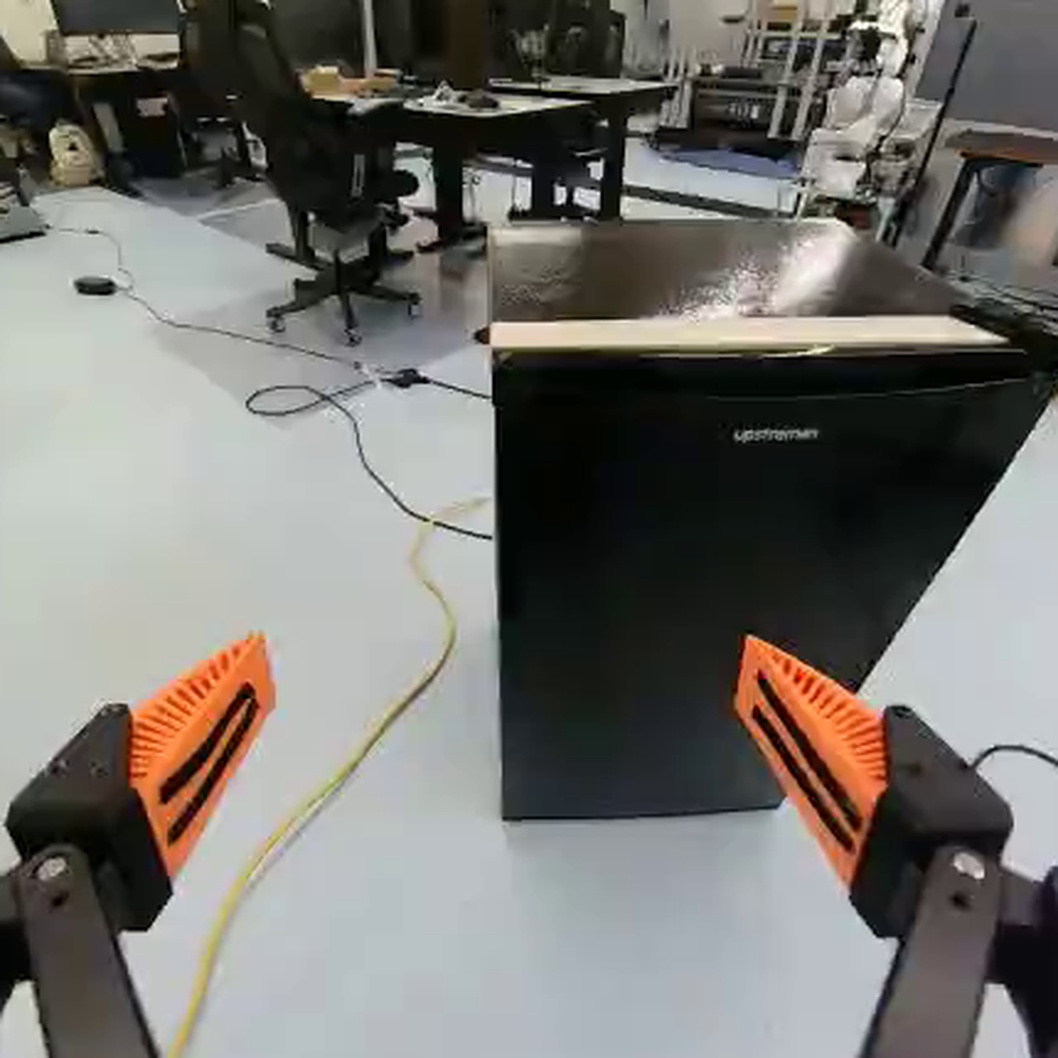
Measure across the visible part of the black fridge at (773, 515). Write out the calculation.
True size ≈ 45.0 cm
Opposite edges: (497, 522), (977, 510)
Size in the image = √((977 - 497)² + (522 - 510)²) = 480 px
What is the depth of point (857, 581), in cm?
60.3
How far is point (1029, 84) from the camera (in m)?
2.485
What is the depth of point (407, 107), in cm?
169.3
